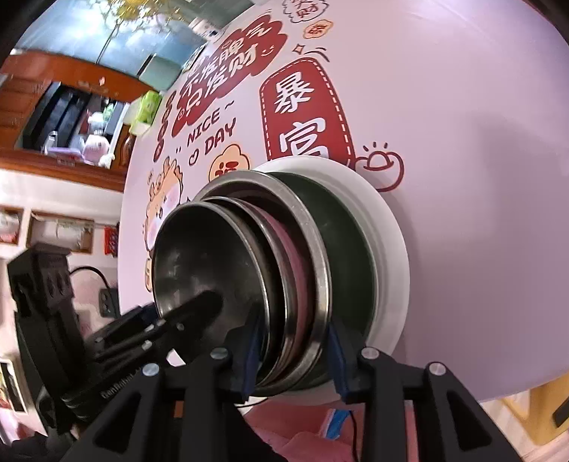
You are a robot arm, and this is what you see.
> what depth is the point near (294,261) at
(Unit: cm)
10.6 centimetres
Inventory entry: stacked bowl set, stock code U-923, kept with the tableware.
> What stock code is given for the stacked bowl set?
The stock code is U-923.
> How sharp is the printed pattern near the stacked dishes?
Fairly sharp and readable
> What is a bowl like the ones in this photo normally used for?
Holding food
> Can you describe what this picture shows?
A black gripper is next to a stack of metal-rimmed bowls and plates on a pink surface printed with red designs and Chinese characters.
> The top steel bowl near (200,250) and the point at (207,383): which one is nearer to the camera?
the point at (207,383)
